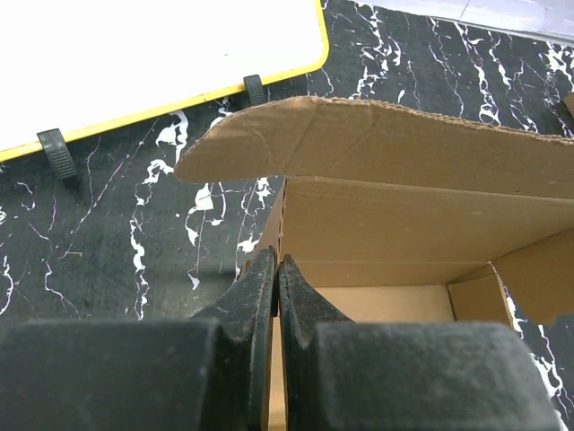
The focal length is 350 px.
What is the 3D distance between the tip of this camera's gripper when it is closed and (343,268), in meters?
0.097

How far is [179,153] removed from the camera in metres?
0.278

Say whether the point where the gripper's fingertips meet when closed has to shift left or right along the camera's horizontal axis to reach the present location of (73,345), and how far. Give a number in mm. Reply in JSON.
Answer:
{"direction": "left", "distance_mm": 17}

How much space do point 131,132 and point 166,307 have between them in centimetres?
13.8

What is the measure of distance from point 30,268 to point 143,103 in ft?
0.439

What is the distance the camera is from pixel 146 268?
242 mm

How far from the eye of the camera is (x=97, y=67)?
0.774ft

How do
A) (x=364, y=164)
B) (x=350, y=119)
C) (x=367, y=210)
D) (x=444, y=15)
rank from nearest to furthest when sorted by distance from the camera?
(x=350, y=119)
(x=364, y=164)
(x=367, y=210)
(x=444, y=15)

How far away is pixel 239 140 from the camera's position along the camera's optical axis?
0.106 m

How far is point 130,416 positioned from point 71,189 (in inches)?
10.32

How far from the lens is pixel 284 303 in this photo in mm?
91

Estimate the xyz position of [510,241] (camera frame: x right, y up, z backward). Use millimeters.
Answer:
(142, -15, -215)

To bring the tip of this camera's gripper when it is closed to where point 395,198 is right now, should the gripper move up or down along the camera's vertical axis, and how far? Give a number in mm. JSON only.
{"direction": "up", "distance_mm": 27}

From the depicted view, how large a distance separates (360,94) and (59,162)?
265 millimetres

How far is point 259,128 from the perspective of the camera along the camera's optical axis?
0.103 meters

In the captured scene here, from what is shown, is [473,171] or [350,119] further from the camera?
[473,171]

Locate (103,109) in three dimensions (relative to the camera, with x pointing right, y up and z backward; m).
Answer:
(-0.122, 0.075, -0.241)

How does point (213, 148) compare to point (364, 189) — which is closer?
point (213, 148)

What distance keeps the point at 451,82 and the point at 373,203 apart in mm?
303

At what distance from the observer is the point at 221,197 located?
0.273 m

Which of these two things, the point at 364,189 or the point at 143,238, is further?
the point at 143,238

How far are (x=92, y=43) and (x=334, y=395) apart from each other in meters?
0.274

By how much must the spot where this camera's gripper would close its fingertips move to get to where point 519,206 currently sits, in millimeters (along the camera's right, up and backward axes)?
(118, 24, -20)

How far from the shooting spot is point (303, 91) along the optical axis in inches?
12.92

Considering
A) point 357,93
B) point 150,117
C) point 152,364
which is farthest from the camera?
point 357,93

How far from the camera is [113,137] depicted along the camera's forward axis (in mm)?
269

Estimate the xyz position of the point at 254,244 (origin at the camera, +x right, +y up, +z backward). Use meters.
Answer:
(-0.020, -0.020, -0.266)
